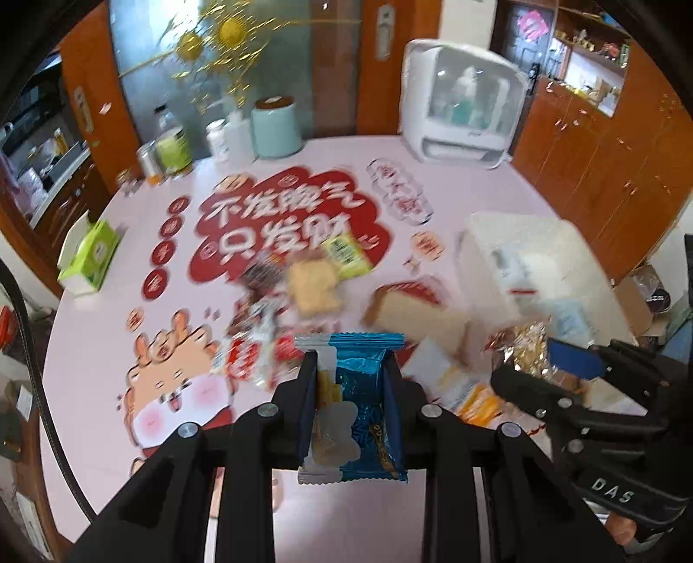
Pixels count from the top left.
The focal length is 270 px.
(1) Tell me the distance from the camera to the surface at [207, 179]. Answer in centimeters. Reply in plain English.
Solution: I'd estimate 49.9cm.
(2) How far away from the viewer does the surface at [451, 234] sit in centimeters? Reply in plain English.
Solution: 41.2cm, roughly.
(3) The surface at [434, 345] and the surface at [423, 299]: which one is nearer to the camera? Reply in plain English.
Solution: The surface at [434, 345] is nearer the lens.
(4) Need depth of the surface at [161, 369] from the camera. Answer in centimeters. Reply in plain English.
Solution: About 27.3cm from the camera.
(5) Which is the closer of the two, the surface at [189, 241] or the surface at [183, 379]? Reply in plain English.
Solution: The surface at [183, 379], I think.
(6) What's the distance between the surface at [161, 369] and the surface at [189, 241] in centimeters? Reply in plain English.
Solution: Best guess: 22.4cm.
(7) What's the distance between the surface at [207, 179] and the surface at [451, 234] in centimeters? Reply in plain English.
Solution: Roughly 51.4cm.
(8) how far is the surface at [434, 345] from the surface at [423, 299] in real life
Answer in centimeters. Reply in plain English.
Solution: Approximately 7.4cm.
